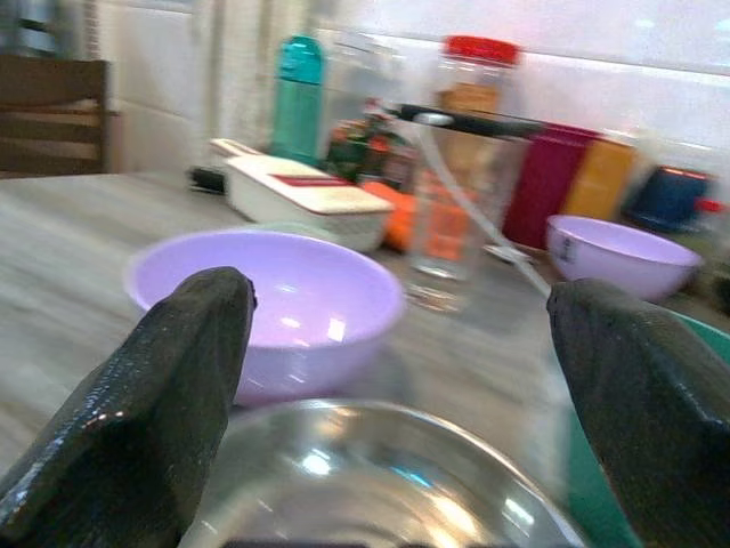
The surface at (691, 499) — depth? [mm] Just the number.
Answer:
60
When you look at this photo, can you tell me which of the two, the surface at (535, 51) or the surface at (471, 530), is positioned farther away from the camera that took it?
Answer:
surface at (535, 51)
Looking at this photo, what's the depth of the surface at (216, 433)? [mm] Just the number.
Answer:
79
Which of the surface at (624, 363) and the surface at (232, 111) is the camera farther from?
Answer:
surface at (232, 111)
